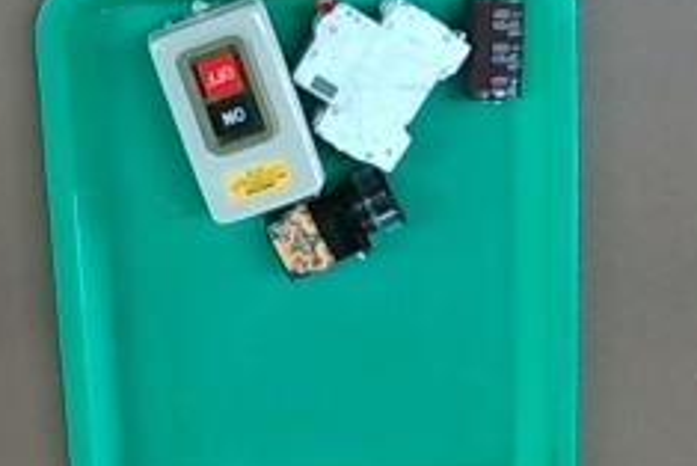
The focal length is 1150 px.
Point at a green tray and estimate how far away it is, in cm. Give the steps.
Location: (268, 428)
Edge pixels: (54, 278), (575, 252)
Span in pixels = sqrt((575 - 54)**2 + (278 - 252)**2) = 522 px
Real span ~ 26.5 cm
Distance = focal length * real span / span in pixels = 1150 * 26.5 / 522 = 58.4 cm
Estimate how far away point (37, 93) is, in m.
0.595
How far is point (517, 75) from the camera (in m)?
0.566
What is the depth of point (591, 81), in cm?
58.8
